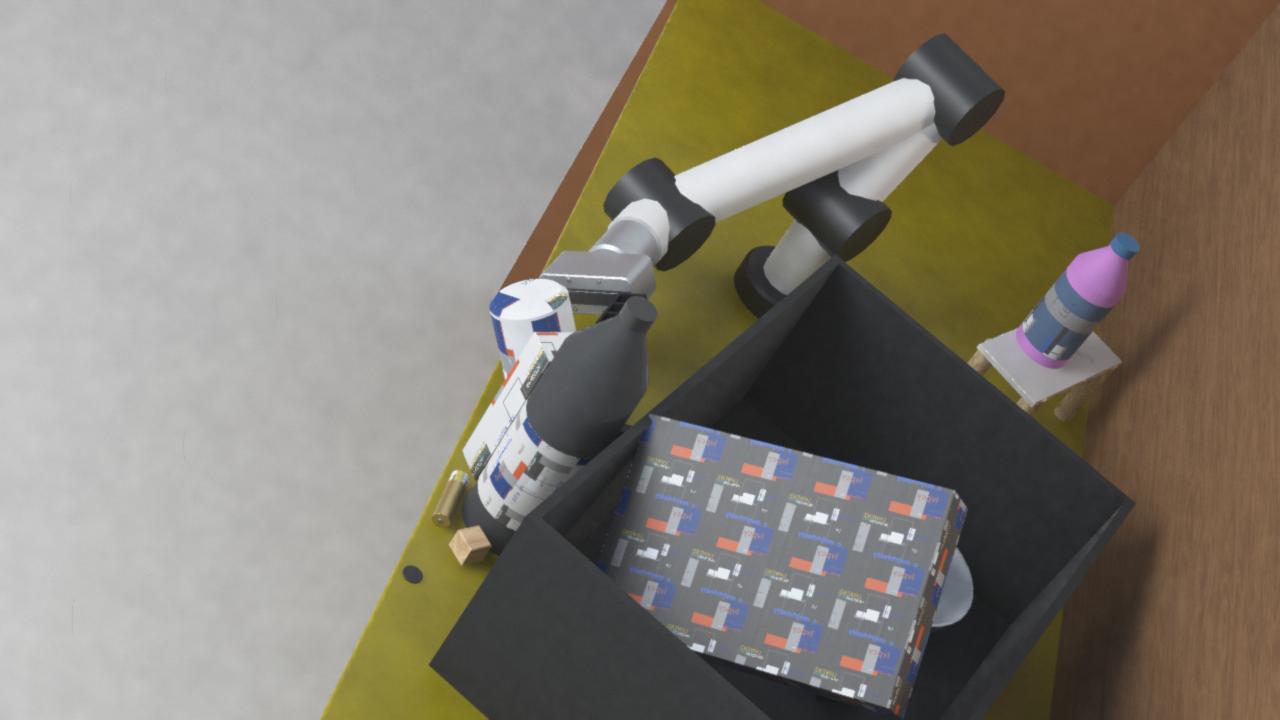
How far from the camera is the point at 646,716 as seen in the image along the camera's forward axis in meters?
1.82

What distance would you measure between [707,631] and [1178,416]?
74.9cm

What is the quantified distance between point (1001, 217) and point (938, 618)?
815 mm

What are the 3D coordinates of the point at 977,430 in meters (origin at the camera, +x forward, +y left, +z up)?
(2.241, -0.351, -0.073)

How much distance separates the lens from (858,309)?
2255 millimetres

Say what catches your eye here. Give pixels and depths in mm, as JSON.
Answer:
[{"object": "box", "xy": [784, 561], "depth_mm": 1859}, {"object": "battery", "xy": [450, 499], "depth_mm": 2054}]

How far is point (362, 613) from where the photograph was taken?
2844 millimetres

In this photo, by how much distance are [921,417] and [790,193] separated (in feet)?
1.05

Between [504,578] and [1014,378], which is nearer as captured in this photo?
[504,578]

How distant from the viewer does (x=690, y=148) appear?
8.755ft

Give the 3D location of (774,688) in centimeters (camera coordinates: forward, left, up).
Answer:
(209.8, -13.1, -32.0)

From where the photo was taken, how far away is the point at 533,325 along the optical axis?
2075 millimetres

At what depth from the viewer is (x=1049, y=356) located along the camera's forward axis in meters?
2.49

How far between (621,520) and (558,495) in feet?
0.37

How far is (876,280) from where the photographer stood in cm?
265.5

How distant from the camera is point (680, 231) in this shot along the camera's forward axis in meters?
2.31

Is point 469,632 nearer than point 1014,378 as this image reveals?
Yes

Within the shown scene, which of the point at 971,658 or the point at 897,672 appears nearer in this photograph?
the point at 897,672
